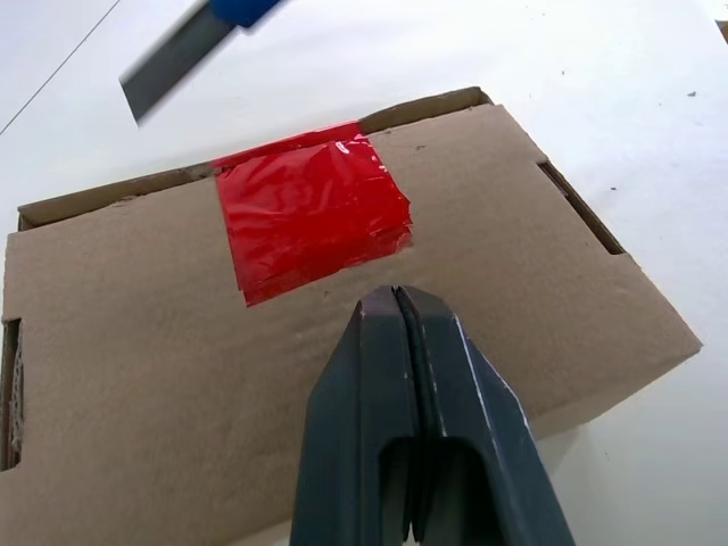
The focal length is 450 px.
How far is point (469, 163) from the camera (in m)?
0.13
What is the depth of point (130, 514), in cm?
8.2
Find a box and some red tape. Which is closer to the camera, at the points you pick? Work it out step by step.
Box: pixel (155, 391), depth ≈ 9.5 cm
Red tape: pixel (314, 207), depth ≈ 12.2 cm
Depths: 9.5 < 12.2
Closer: box
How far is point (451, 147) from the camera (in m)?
0.13
